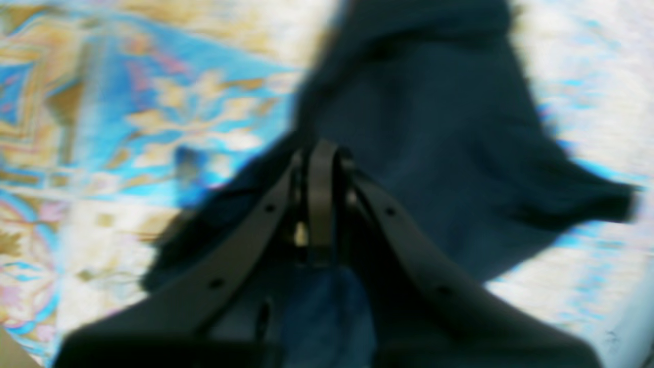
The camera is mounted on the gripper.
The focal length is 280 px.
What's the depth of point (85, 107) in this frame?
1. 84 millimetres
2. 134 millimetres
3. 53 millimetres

2

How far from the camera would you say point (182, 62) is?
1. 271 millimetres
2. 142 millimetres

2

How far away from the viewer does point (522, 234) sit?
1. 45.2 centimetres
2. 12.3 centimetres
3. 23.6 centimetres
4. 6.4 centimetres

3

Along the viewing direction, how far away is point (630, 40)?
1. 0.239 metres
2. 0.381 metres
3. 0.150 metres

1

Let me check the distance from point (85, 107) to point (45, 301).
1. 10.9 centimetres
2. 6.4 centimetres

1

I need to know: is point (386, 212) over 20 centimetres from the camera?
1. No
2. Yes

1

